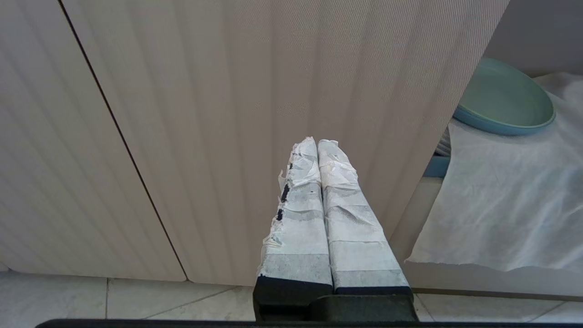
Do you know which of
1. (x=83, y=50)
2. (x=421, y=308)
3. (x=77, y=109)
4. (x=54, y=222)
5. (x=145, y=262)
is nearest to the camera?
(x=83, y=50)

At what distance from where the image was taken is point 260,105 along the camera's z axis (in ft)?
1.13

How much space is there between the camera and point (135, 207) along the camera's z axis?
1.629 feet

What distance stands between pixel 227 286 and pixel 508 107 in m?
0.69

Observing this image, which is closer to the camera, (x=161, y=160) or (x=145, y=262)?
(x=161, y=160)

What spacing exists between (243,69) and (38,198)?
1.432 feet

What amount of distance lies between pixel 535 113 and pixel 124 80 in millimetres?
594

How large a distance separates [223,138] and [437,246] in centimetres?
44.7

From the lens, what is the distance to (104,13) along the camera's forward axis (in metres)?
0.28

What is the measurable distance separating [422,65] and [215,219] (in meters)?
0.39

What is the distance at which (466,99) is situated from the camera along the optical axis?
19.67 inches

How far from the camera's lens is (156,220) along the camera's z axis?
20.43 inches

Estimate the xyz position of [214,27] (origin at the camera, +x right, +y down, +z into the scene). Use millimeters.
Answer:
(-75, -134, 287)

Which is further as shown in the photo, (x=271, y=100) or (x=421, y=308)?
(x=421, y=308)

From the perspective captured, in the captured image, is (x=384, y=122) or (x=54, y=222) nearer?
(x=384, y=122)

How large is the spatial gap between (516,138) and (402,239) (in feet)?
0.83

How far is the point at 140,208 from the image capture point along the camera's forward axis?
19.52 inches

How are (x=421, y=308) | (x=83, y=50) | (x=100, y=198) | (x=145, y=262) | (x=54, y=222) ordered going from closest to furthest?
(x=83, y=50) < (x=100, y=198) < (x=54, y=222) < (x=145, y=262) < (x=421, y=308)

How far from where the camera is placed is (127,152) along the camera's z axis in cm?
40.9

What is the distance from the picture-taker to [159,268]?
64.6 cm

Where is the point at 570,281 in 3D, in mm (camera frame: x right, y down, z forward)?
(606, 250, 648)

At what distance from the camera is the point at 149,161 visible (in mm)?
418

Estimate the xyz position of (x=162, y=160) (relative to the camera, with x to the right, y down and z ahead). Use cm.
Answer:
(-18.1, -0.9, 41.6)
